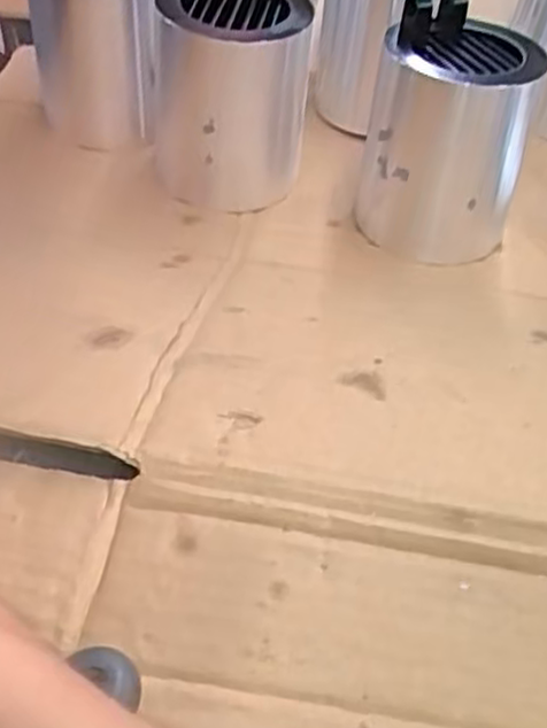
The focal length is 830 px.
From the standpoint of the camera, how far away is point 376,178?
1.516ft

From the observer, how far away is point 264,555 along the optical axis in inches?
10.78

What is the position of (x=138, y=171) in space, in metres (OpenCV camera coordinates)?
(-0.086, -0.123, 0.528)

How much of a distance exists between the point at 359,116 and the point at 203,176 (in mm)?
134

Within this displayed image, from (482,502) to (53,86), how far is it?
42.7 centimetres

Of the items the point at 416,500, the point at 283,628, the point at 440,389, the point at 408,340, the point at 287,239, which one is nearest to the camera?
the point at 283,628

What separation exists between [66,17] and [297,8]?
0.475 feet

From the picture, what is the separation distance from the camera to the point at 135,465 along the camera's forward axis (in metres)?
0.290

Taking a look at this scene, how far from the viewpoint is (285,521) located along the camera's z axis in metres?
0.281

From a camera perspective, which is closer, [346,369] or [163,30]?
[346,369]

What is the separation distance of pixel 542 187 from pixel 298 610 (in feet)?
1.245

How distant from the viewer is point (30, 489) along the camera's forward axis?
28.9cm

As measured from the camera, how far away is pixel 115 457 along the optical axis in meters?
0.291

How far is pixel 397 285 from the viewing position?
44.3 cm

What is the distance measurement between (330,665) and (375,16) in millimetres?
429

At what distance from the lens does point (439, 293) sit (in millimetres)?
436

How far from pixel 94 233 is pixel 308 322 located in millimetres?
150

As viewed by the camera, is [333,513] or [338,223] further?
[338,223]

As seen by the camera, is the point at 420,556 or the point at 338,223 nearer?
the point at 420,556

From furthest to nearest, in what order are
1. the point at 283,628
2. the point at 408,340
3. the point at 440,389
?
the point at 408,340 → the point at 440,389 → the point at 283,628

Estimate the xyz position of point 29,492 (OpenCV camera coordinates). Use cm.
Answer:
(-8.4, 4.4, 28.8)

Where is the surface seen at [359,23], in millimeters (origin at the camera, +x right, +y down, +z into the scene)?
(57, -228, 550)

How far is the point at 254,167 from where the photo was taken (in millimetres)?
507
